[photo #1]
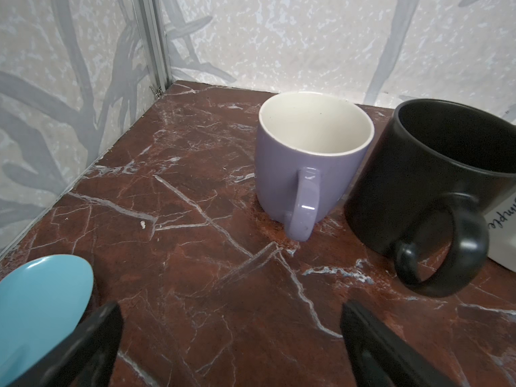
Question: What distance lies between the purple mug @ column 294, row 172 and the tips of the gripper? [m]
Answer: 0.099

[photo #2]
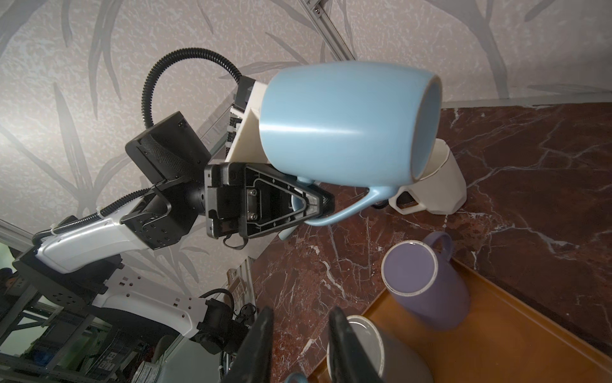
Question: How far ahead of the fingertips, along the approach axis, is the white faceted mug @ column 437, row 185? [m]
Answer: 0.232

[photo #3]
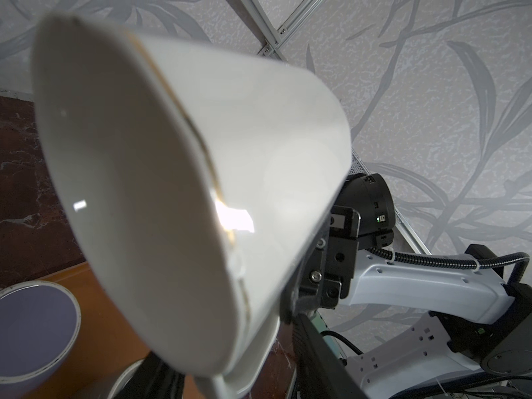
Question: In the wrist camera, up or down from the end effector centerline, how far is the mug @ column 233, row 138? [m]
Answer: up: 0.078

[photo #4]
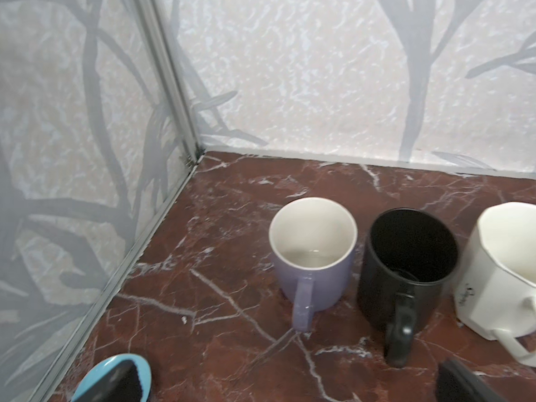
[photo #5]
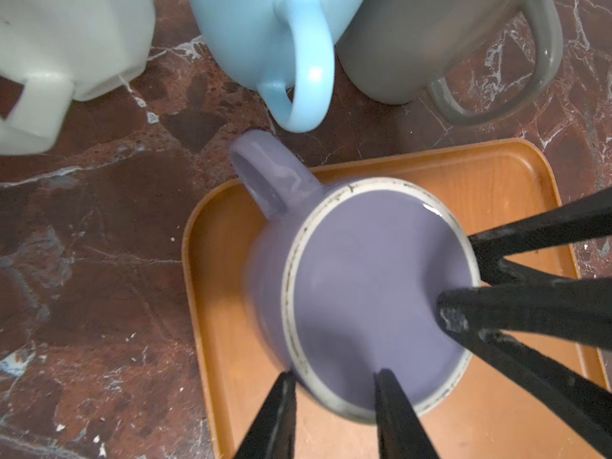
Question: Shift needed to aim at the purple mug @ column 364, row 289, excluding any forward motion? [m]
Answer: right: 0.010; up: 0.021

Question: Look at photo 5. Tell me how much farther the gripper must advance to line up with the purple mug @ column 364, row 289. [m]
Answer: 0.018

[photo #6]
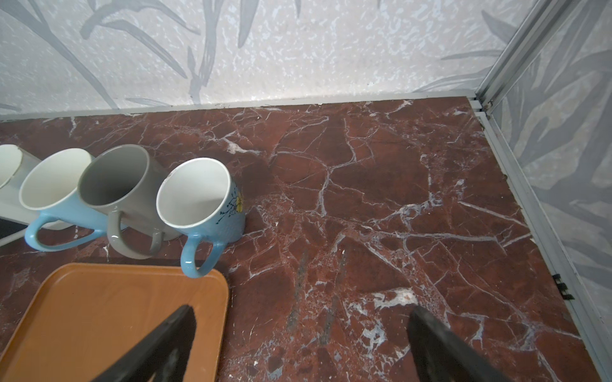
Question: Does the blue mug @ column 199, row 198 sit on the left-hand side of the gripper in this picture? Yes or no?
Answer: yes

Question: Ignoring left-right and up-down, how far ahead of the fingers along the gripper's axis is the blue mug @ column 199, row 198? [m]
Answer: 0.198

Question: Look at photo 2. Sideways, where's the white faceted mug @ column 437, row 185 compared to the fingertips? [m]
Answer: right: 0.215

